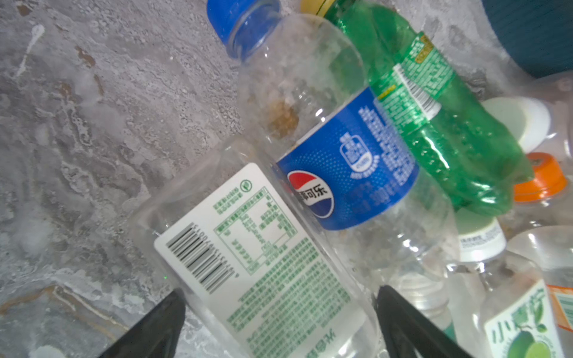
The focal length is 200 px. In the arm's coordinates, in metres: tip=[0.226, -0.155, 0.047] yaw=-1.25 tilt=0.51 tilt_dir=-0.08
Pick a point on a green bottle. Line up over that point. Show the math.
Green bottle: at (464, 147)
Going straight down, the gripper lands at: (278, 301)
Gap right in the picture ≈ 0.099 m
Gap up in the picture ≈ 0.069 m
Picture right, in the arm's axes = (cos(yaw), sin(yaw)) = (cos(-1.25), sin(-1.25)) = (0.315, -0.949)
Picture up, in the arm's axes = (-sin(yaw), cos(yaw)) = (0.949, 0.315)
Move = gap right × picture right + gap up × picture up = 0.099 × (0.315, -0.949) + 0.069 × (0.949, 0.315) = (0.097, -0.072) m
Goal = tip + move = (0.226, -0.155) + (0.097, -0.072) = (0.323, -0.227) m
Distance to move = √(0.097² + (-0.072)²) = 0.121 m
Already lined up (within 0.02 m)? 0.121 ≥ 0.02, so no
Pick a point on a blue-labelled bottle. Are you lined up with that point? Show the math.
Blue-labelled bottle: at (315, 118)
Going straight down, the gripper lands at: (278, 301)
Gap right in the picture ≈ 0.010 m
Gap up in the picture ≈ 0.076 m
Picture right, in the arm's axes = (cos(yaw), sin(yaw)) = (cos(-1.25), sin(-1.25)) = (0.315, -0.949)
Picture up, in the arm's axes = (-sin(yaw), cos(yaw)) = (0.949, 0.315)
Move = gap right × picture right + gap up × picture up = 0.010 × (0.315, -0.949) + 0.076 × (0.949, 0.315) = (0.075, 0.014) m
Goal = tip + move = (0.226, -0.155) + (0.075, 0.014) = (0.301, -0.141) m
Distance to move = √(0.075² + 0.014²) = 0.076 m
Lined up (within 0.02 m)? 0.076 ≥ 0.02, so no
